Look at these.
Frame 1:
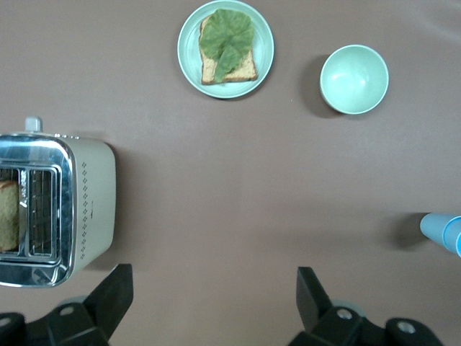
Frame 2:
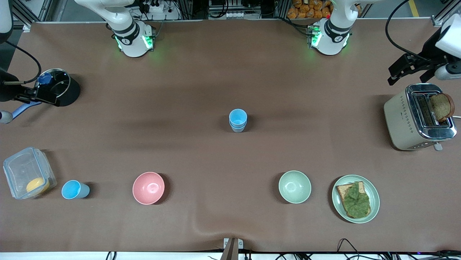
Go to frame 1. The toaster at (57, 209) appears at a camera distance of 443 millimetres.
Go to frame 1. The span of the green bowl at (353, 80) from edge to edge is 133 millimetres.
